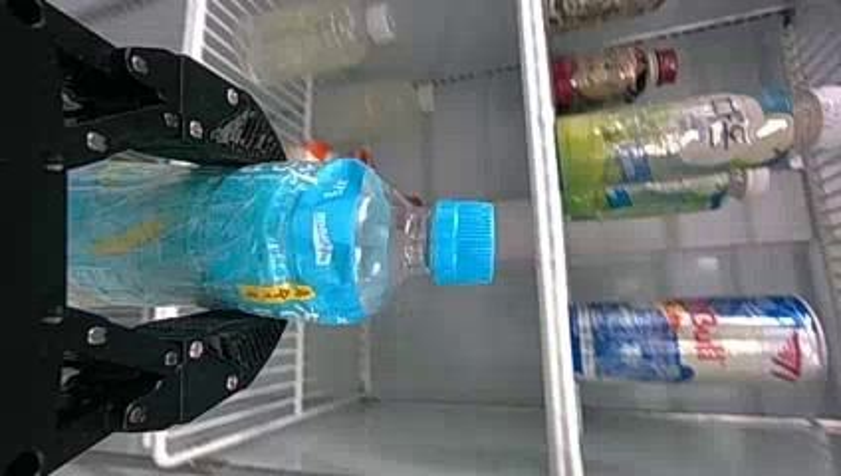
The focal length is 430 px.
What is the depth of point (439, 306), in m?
0.61
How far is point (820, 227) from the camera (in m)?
0.47
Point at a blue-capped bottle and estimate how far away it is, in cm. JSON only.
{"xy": [290, 240], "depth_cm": 13.9}
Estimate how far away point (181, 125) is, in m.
0.12
